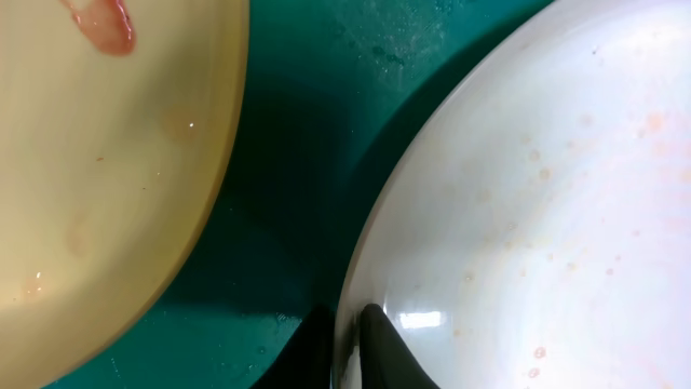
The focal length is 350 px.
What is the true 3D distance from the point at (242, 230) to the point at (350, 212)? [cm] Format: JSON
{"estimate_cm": 2.9}
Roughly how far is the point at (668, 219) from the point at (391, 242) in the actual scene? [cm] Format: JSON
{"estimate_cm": 8.1}
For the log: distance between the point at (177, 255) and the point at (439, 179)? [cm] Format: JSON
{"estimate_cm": 7.0}
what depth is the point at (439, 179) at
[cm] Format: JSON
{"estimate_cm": 8.9}
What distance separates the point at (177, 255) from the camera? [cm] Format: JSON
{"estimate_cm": 9.0}
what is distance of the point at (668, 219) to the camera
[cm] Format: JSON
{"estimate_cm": 9.9}
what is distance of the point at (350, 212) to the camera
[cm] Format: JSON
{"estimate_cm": 9.4}
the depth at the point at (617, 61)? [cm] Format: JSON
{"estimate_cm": 8.5}
